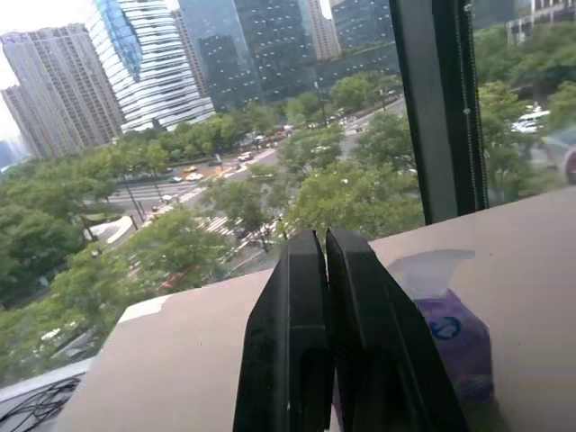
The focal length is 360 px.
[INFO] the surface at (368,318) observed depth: 64 millimeters.
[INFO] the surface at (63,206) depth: 929 millimeters.
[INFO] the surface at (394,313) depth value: 66 millimeters.
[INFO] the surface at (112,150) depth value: 926 millimeters.
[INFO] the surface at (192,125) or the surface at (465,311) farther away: The surface at (192,125).
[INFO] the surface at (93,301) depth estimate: 992 millimeters.
